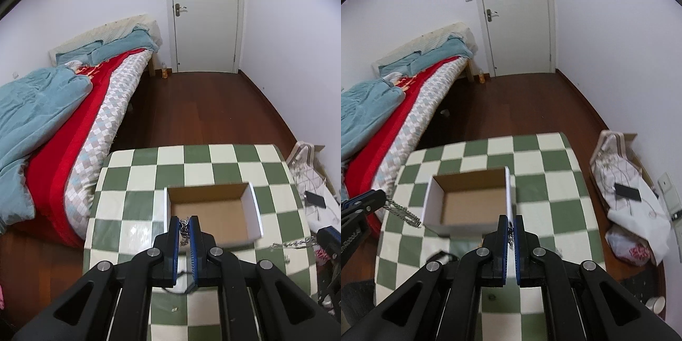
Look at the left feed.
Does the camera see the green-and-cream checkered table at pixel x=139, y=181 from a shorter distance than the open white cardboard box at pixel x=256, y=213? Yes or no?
no
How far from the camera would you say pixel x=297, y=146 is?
roughly 60.9cm
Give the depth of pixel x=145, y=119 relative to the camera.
roughly 130.5cm
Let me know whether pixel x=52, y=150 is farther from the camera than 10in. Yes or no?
yes
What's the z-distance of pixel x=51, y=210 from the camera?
roughly 36.7cm
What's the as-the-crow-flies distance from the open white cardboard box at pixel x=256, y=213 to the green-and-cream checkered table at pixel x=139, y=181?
roughly 29.1cm
